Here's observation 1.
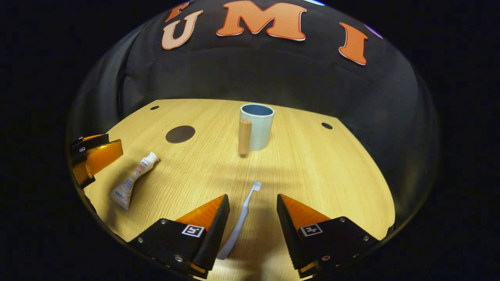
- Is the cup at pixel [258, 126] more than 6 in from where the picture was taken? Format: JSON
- {"answer": true}
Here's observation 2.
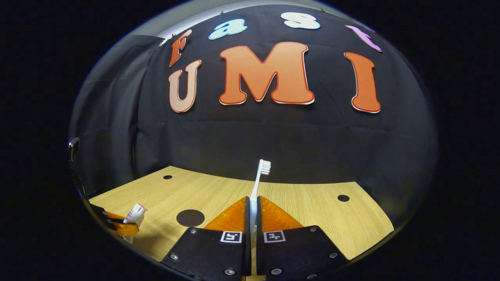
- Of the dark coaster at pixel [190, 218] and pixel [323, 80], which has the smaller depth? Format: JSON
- {"answer": "dark coaster at pixel [190, 218]"}
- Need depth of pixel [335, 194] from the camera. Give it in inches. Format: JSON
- {"answer_in": 14.3}
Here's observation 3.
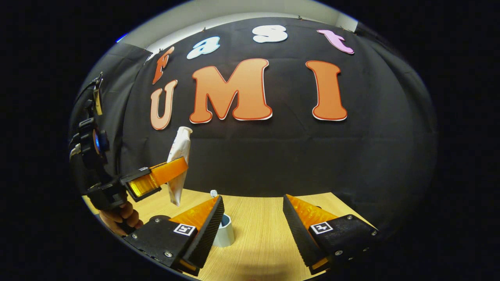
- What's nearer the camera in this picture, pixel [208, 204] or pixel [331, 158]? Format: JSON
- {"answer": "pixel [208, 204]"}
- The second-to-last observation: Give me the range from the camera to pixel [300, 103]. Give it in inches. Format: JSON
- {"answer_in": 14.6}
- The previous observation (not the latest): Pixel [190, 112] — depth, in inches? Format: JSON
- {"answer_in": 20.9}
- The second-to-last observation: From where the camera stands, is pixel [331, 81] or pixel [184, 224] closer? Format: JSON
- {"answer": "pixel [184, 224]"}
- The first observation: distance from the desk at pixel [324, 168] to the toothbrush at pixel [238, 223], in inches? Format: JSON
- {"answer_in": 9.0}
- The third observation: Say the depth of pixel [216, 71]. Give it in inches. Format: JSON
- {"answer_in": 17.1}
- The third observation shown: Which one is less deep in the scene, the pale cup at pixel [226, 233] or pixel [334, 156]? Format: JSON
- {"answer": "pale cup at pixel [226, 233]"}
